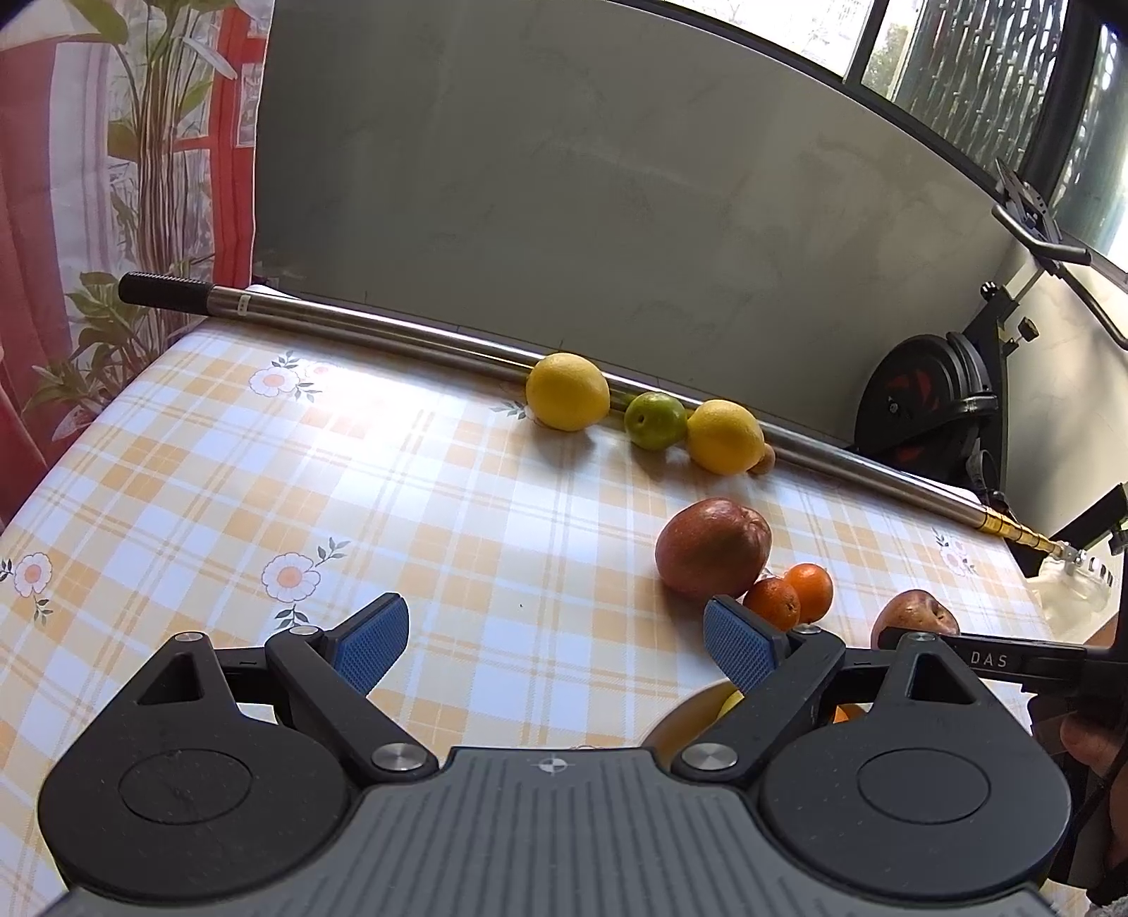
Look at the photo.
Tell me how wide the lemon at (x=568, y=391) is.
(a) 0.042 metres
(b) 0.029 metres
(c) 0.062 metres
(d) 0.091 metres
c
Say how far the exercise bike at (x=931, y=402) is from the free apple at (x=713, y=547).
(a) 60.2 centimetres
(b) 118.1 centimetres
b
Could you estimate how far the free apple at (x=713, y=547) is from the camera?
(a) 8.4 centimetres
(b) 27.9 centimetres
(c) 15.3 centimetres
b
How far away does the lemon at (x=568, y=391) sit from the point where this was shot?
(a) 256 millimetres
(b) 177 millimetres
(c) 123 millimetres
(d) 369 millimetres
d
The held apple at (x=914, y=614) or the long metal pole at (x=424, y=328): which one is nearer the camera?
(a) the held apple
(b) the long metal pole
a
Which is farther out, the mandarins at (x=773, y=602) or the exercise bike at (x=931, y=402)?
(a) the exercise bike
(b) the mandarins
a
